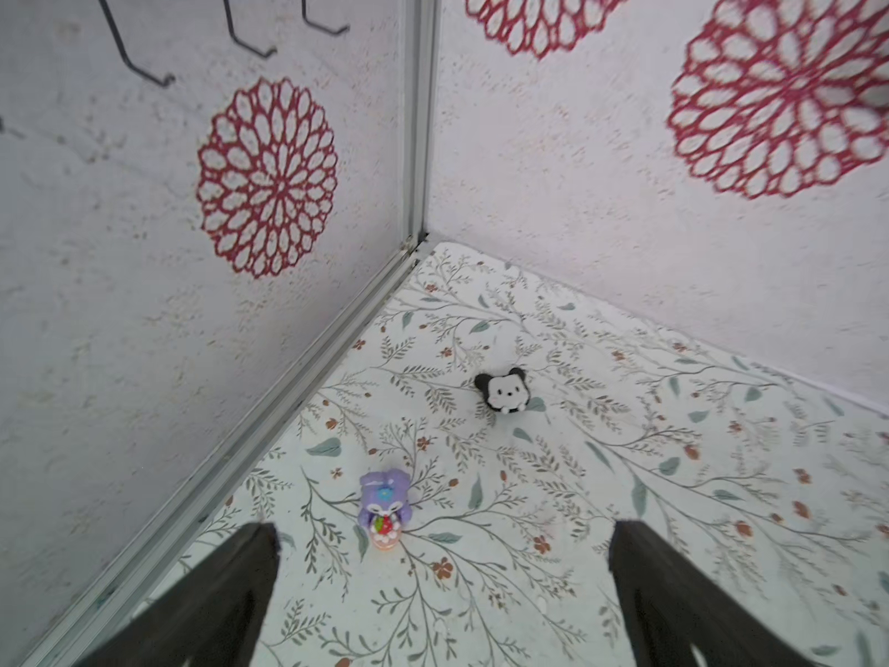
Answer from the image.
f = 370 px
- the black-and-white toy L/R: right
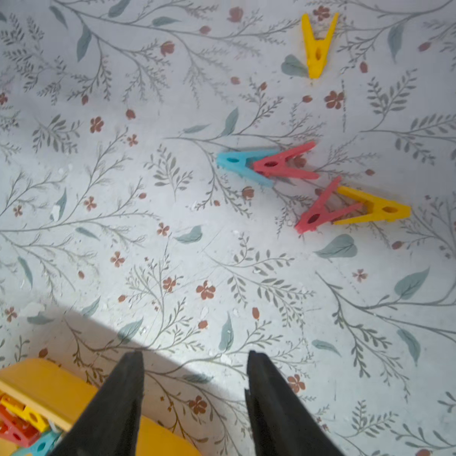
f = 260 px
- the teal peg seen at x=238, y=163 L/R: right
